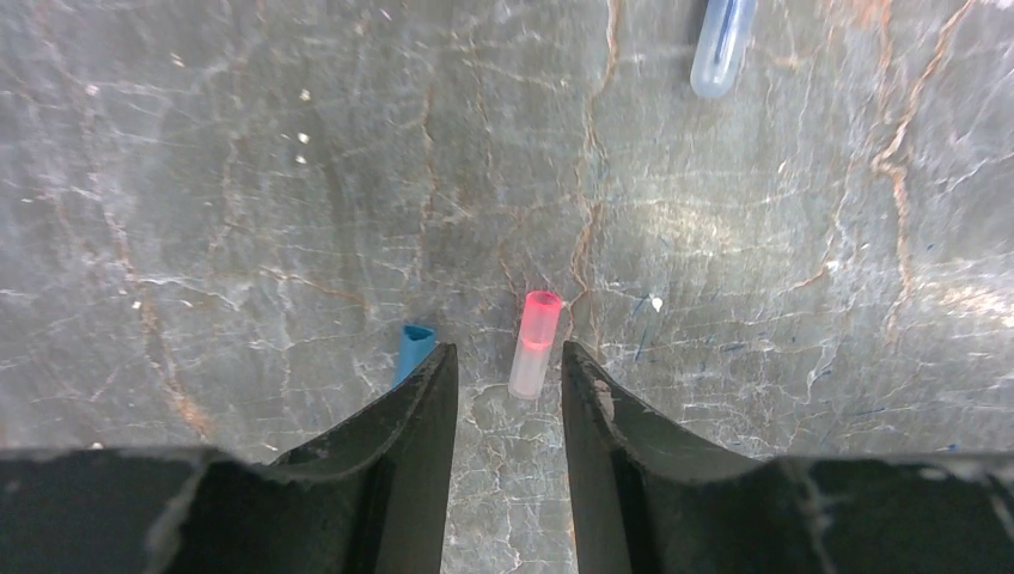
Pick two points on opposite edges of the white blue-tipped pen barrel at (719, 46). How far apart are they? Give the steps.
Real size ≈ 1.2 cm
Edges: (698, 41), (742, 52)
Size in the image = sqrt((742 - 698)^2 + (52 - 41)^2) = 45 px
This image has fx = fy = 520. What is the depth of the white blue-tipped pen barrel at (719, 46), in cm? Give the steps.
Depth = focal length * real size / size in the image = 520 * 1.2 / 45 = 13.9 cm
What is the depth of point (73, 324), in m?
0.209
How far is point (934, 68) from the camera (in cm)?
14.6
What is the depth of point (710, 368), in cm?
19.0
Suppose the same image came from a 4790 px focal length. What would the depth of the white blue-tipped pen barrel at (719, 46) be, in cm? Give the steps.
Depth = focal length * real size / size in the image = 4790 * 1.2 / 45 = 127.7 cm
